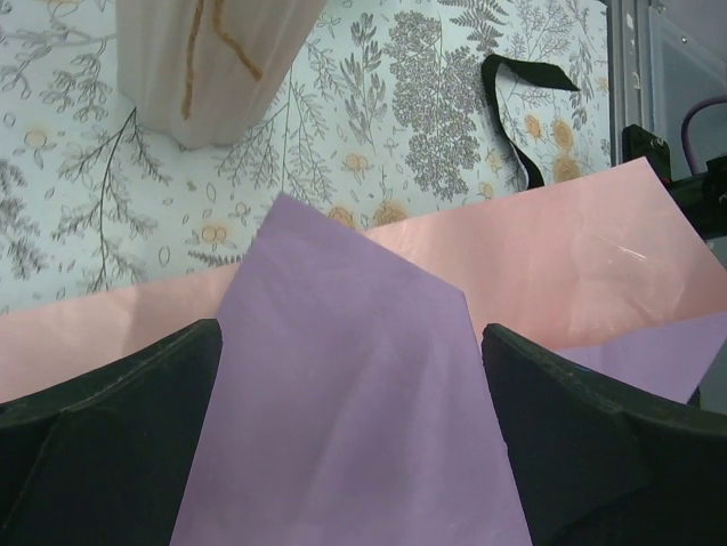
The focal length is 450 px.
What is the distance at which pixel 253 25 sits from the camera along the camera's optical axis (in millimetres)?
157

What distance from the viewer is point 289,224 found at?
16.5 centimetres

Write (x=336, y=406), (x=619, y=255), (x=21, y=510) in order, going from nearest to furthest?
(x=21, y=510), (x=336, y=406), (x=619, y=255)

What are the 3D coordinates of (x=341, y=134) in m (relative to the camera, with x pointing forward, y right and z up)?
(0.302, -0.015, 0.093)

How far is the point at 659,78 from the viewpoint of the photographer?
526 mm

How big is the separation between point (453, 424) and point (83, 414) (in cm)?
16.2

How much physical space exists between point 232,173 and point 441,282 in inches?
5.78

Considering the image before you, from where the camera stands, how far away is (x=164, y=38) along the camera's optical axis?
16.3 cm

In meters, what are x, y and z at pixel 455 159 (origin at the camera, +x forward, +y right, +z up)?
(0.348, 0.071, 0.088)

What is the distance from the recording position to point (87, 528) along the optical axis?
7.6 cm

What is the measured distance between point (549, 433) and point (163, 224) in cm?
21.2

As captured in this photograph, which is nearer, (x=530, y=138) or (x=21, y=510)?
(x=21, y=510)

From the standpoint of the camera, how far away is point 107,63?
238mm

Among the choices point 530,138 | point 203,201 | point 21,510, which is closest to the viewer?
point 21,510

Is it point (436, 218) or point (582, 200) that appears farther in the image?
point (582, 200)

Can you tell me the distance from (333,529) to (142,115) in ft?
0.733

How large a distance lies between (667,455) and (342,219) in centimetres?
24.2

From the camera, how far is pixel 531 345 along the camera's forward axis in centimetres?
11.8

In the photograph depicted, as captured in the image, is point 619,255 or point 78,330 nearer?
point 78,330

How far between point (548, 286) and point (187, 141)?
27.1 cm

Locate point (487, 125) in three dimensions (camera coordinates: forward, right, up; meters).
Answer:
(0.372, 0.103, 0.122)

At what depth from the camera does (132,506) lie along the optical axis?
3.56 inches

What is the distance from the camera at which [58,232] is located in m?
0.214
